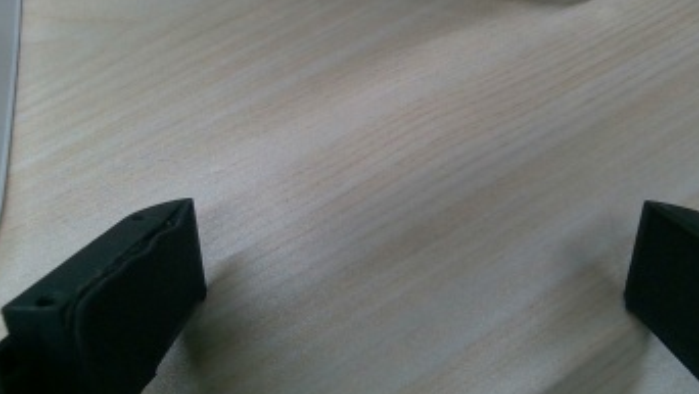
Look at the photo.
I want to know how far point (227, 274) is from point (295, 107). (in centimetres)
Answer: Around 5.0 cm.
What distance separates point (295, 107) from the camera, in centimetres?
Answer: The depth is 12.6 cm.
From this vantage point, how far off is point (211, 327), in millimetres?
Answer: 103 mm from the camera.
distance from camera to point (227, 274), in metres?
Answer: Estimated at 0.108 m.
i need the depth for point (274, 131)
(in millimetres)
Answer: Roughly 123 mm.
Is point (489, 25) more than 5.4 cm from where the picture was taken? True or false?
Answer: true
